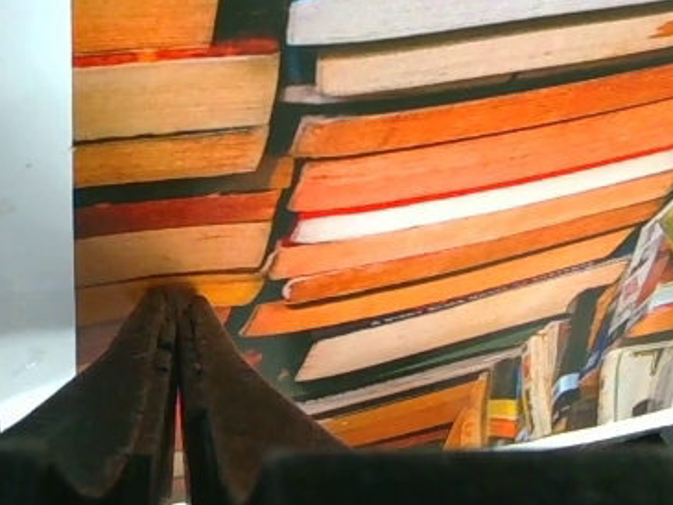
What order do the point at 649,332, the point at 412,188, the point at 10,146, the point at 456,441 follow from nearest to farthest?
the point at 10,146 → the point at 412,188 → the point at 649,332 → the point at 456,441

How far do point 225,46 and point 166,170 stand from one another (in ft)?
0.08

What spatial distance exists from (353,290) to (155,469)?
91mm

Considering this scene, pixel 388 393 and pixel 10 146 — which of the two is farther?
pixel 388 393

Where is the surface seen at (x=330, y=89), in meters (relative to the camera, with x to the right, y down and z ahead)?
(-0.001, -0.023, 0.114)

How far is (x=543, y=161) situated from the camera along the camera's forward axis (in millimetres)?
149

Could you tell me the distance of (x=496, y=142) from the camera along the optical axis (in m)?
0.14

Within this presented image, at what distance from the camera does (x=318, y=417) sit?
0.687ft

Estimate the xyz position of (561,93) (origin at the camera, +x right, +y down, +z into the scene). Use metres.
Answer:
(0.035, -0.026, 0.134)

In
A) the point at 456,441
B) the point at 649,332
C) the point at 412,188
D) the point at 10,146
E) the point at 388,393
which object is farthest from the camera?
the point at 456,441

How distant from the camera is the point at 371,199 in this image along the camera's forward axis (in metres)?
0.14

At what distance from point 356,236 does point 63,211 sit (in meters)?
0.06

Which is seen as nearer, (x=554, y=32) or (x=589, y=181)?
(x=554, y=32)

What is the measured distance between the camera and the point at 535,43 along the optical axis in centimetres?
12.2

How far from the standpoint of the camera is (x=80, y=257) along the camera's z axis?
126 mm

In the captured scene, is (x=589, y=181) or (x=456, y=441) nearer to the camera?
(x=589, y=181)

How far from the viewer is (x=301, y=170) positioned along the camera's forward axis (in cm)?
12.7

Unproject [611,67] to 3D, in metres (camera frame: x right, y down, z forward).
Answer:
(0.042, -0.029, 0.133)

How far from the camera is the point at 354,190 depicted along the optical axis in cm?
13.6

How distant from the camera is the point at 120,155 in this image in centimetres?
11.1

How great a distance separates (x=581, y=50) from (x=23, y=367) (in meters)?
0.11

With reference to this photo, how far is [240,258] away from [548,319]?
96 millimetres

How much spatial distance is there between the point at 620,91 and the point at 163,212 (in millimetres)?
77
